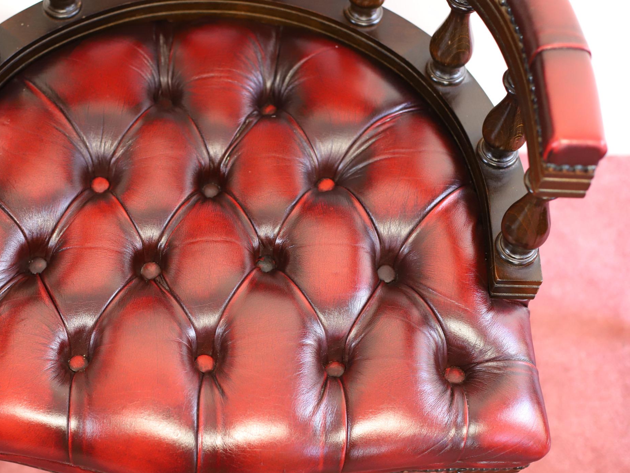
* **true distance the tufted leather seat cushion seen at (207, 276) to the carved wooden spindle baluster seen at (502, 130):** 0.281 meters
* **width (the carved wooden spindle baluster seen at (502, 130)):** 0.037 meters
